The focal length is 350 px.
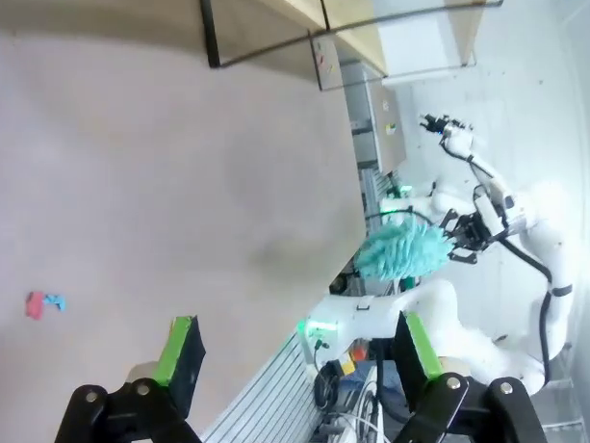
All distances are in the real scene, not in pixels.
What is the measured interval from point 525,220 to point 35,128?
79.3 cm

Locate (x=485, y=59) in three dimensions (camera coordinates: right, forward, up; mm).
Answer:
(1519, 2289, 1301)

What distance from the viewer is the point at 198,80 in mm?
396

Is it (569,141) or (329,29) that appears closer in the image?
(329,29)

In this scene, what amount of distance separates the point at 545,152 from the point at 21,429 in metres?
3.12

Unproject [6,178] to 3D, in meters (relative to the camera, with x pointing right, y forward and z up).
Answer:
(-0.208, 0.188, 0.032)

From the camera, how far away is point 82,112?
0.25m

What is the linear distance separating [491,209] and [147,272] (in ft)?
2.02

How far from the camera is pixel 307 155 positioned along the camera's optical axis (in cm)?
67.5

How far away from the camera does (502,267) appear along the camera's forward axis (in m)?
2.56

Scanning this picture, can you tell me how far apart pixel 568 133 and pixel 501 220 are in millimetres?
2447

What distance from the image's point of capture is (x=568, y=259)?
569 millimetres

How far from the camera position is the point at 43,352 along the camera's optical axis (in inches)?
7.96

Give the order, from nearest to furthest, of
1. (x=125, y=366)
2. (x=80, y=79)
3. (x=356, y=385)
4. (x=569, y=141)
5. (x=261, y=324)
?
(x=80, y=79)
(x=125, y=366)
(x=261, y=324)
(x=356, y=385)
(x=569, y=141)

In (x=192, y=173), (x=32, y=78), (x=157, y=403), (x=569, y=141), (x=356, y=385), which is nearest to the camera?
(x=157, y=403)

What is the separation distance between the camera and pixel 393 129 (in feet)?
7.18

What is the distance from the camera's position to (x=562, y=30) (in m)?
1.96

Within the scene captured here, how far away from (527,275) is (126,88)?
312.2 centimetres

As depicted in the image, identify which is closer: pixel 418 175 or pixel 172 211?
pixel 172 211

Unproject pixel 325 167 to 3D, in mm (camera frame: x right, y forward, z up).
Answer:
(67, 757, 119)

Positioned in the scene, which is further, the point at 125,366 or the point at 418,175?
the point at 418,175

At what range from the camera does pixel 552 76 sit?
6.839 ft

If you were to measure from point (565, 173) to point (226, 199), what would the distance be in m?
2.91
